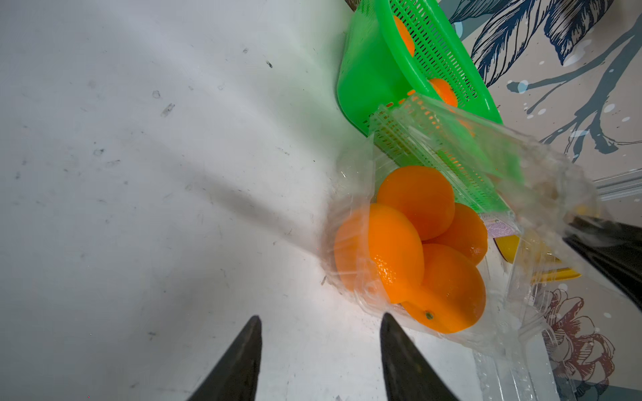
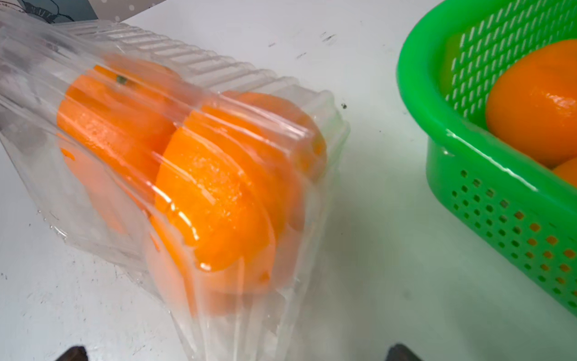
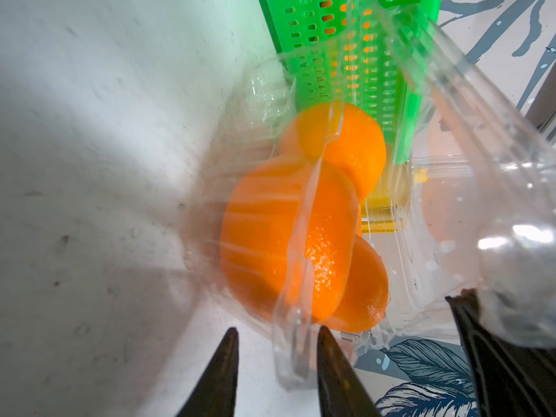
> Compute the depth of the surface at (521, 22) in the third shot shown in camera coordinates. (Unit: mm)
386
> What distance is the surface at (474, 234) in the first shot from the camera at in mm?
222
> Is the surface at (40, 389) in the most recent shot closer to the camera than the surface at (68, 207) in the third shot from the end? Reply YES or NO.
YES
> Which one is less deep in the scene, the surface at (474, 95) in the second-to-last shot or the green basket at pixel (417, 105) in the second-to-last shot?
green basket at pixel (417, 105) in the second-to-last shot
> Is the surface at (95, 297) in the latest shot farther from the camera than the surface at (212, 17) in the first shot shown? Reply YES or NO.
NO
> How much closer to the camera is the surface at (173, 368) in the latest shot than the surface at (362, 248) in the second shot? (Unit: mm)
125
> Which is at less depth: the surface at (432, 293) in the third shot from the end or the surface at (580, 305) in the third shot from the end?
surface at (432, 293) in the third shot from the end
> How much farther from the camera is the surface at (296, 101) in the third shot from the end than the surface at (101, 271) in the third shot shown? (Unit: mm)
156
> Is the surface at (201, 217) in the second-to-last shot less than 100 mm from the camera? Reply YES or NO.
YES
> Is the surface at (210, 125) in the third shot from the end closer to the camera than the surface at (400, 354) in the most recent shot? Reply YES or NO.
YES
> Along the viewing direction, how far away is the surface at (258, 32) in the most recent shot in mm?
155
